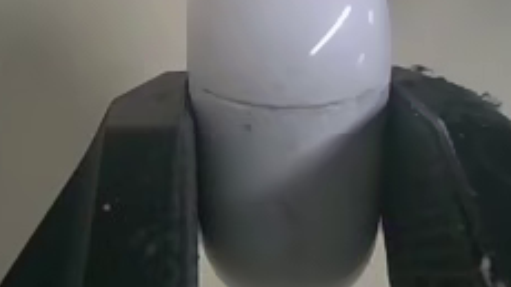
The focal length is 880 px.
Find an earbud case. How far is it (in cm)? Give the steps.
Position in the image: (278, 27)
Edges: (189, 87), (389, 87)
Apparent size = 389 − 189 = 200 px
Physical size ≈ 1.9 cm
Distance from the camera = focal length × physical size / apparent size = 880 × 1.9 / 200 = 8.4 cm
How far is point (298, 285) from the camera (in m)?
0.086
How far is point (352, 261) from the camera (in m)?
0.086
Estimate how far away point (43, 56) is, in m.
0.151
